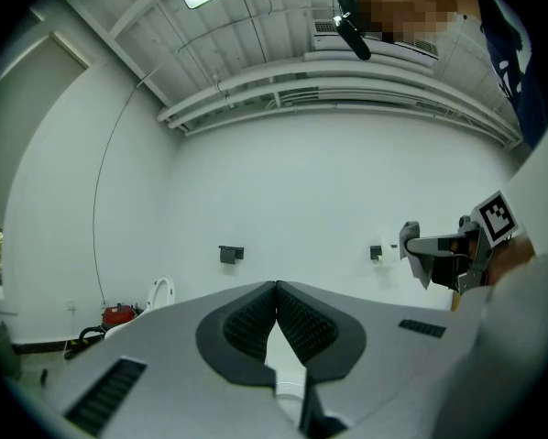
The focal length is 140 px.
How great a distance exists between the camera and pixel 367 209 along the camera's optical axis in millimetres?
1016

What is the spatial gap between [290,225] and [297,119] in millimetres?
1231

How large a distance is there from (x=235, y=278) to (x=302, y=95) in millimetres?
2016

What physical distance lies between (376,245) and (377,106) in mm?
1560

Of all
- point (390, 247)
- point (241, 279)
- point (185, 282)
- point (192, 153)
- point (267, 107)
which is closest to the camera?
point (390, 247)

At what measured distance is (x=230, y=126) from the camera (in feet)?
5.15

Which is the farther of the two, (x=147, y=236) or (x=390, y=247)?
(x=147, y=236)

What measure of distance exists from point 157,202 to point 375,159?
249.4 cm

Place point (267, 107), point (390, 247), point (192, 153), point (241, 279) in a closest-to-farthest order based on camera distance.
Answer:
point (390, 247), point (241, 279), point (267, 107), point (192, 153)

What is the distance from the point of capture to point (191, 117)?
1361 mm

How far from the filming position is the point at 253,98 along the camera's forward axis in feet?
5.02

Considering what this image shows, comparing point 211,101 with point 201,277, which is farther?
point 211,101

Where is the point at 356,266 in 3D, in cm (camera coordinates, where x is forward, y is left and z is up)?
(95.2, -63.1, -36.5)

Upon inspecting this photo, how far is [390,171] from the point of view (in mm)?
1023

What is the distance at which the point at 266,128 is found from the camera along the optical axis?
4.663 ft

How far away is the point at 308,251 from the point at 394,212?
32.35 inches

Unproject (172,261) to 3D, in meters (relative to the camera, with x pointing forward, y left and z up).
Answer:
(1.317, 1.127, -0.478)

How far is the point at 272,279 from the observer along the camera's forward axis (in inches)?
42.05

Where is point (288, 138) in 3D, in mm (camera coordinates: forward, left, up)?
(1324, -150, 851)

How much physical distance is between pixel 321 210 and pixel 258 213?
534 millimetres

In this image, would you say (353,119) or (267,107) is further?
(267,107)

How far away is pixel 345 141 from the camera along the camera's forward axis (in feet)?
3.87

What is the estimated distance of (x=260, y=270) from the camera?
1.10 meters
